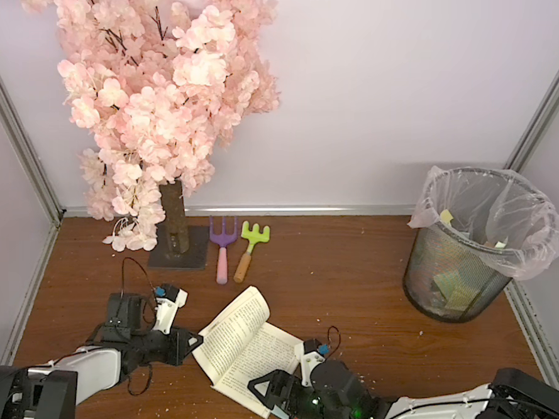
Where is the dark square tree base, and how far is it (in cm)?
(195, 256), 114.6 cm
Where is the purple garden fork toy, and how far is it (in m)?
(222, 240), 1.169 m
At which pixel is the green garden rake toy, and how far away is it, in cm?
(253, 235), 118.4 cm
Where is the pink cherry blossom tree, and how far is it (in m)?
(153, 83), 0.688 m
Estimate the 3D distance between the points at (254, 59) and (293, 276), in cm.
49.3
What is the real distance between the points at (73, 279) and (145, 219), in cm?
43.8
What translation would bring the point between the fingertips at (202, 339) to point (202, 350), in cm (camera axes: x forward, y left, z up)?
-0.9, -0.1, -2.0
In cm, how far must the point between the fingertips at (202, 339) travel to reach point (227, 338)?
5.2
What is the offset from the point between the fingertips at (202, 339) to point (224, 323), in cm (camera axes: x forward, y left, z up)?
0.6, -4.5, 3.2
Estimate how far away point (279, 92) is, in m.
1.00
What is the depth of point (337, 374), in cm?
68.9
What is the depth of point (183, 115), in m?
0.64
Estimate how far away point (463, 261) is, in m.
0.83
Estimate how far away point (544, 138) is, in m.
1.04
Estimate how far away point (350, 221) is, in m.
1.20
